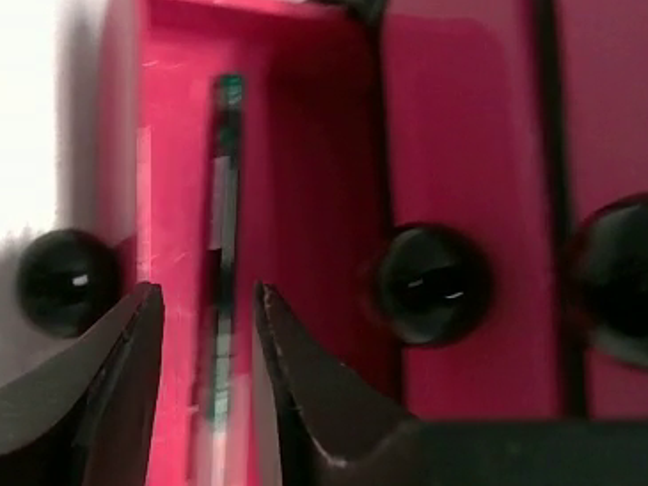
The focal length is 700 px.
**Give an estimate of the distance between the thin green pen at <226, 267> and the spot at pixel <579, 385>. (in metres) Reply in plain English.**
Approximately 0.116 m.

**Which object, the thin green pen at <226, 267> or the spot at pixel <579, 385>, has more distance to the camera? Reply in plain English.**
Probably the thin green pen at <226, 267>.

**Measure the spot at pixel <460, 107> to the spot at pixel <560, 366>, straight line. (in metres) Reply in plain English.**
Roughly 0.067 m in a straight line.

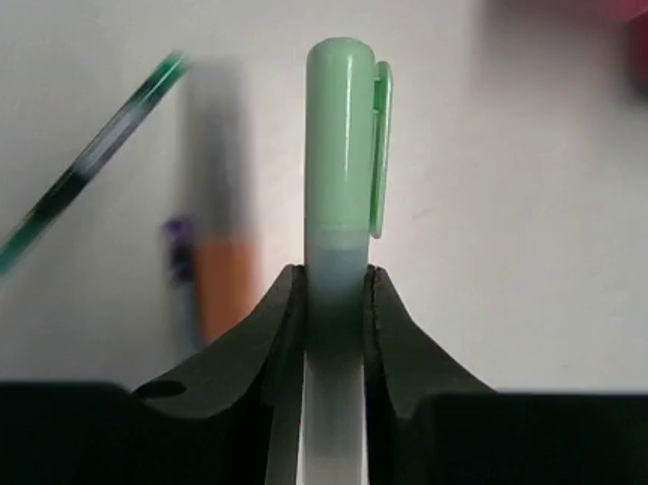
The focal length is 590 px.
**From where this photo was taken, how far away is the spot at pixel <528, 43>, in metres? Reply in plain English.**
0.281 m or so.

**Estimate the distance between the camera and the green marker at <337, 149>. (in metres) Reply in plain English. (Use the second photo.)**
Approximately 0.124 m.

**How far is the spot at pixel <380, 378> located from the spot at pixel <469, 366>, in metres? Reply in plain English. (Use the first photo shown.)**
They're about 0.069 m apart.

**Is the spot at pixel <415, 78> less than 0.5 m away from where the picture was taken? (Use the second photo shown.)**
yes

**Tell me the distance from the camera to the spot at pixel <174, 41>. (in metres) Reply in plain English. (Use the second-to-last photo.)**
It's 0.219 m away.

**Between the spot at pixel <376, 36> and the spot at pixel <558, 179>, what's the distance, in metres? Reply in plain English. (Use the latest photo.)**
About 0.115 m, straight-line.

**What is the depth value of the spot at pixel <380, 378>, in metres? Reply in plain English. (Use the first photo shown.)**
I'd estimate 0.244 m.

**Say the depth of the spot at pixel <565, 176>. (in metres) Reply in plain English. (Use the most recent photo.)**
Looks like 0.288 m.

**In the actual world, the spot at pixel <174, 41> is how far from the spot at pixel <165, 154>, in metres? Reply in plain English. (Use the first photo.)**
roughly 0.037 m

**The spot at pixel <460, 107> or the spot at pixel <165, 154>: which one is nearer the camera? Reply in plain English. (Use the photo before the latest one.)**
The spot at pixel <460, 107> is the nearer one.

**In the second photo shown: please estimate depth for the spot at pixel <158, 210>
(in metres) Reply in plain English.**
It's roughly 0.251 m from the lens.

